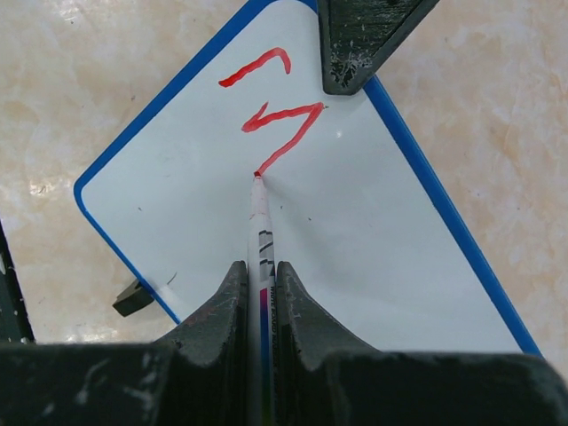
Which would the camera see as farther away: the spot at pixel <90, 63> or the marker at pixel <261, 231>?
spot at pixel <90, 63>
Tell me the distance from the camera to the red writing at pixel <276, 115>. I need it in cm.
16.9
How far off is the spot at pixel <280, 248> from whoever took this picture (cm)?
20.4
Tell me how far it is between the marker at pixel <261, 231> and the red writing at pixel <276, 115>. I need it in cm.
5.5
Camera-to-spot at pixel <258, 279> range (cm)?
11.9
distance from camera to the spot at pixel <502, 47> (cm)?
38.5
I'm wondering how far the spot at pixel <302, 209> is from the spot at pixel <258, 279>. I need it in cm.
7.3
